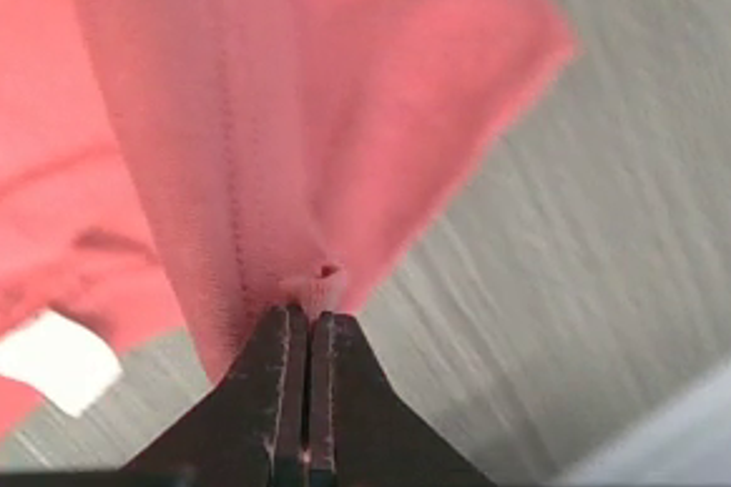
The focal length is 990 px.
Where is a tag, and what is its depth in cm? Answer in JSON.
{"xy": [51, 355], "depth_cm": 29.2}
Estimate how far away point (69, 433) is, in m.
0.317
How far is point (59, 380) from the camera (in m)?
0.296
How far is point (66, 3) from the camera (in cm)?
25.7
